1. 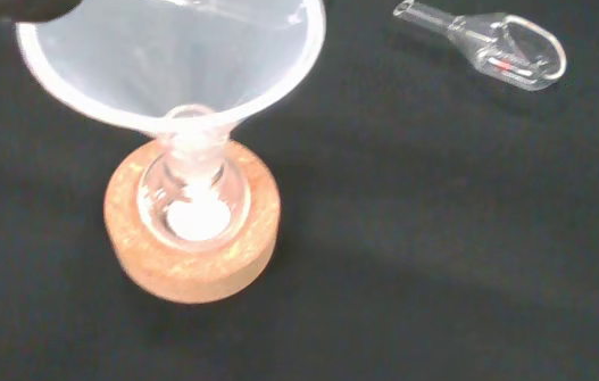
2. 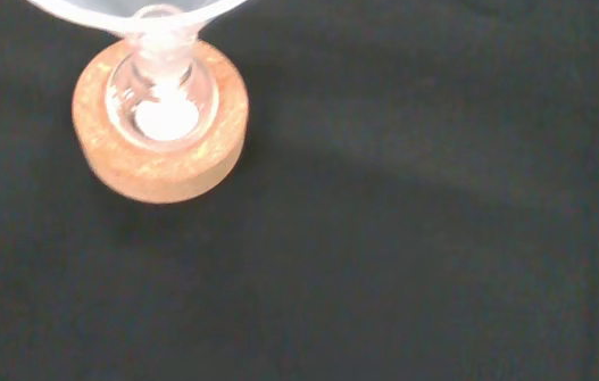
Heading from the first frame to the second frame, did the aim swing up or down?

down

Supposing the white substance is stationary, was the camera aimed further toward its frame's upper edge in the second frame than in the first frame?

no

